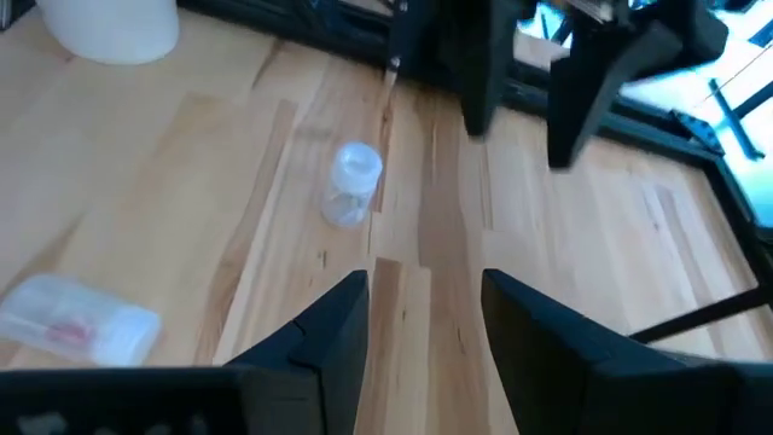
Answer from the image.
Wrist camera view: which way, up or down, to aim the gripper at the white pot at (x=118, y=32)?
up

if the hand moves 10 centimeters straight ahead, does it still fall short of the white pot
Yes

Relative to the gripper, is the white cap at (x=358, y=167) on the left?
Yes

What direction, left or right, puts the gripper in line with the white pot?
left

